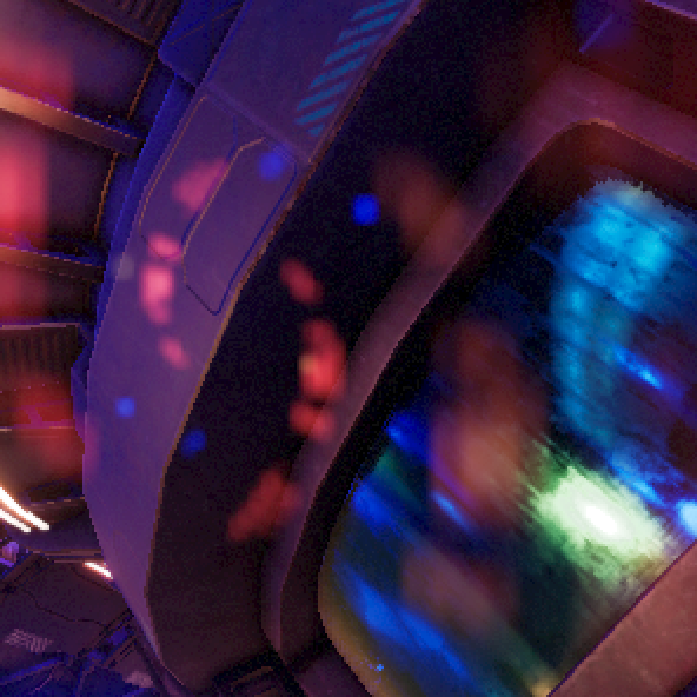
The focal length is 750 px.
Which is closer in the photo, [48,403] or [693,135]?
[693,135]

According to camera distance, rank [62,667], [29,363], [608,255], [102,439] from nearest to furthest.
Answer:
[608,255], [102,439], [29,363], [62,667]

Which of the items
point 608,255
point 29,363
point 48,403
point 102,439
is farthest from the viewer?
point 48,403

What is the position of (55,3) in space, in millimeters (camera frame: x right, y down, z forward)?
(-1235, -1448, 2951)

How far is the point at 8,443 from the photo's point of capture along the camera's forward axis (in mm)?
4402

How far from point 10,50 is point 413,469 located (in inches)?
94.2

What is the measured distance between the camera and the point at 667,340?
2.43 metres

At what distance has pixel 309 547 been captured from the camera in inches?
130

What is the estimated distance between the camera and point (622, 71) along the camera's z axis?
2377 mm

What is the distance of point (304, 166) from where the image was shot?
2.31m

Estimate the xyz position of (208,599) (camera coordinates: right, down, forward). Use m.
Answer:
(-0.69, 1.19, 3.55)

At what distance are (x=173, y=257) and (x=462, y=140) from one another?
106cm

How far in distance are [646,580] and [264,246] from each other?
4.95 feet

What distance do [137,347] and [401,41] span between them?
57.5 inches

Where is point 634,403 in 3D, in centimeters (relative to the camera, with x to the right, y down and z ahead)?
(83, 16, 245)

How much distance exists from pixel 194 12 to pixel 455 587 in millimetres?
2334

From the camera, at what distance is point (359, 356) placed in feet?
9.21

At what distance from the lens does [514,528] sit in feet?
8.77

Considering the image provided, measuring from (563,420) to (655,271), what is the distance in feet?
1.75

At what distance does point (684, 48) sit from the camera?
211 centimetres

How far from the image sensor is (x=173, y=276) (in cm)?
265

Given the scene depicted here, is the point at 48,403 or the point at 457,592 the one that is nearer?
the point at 457,592
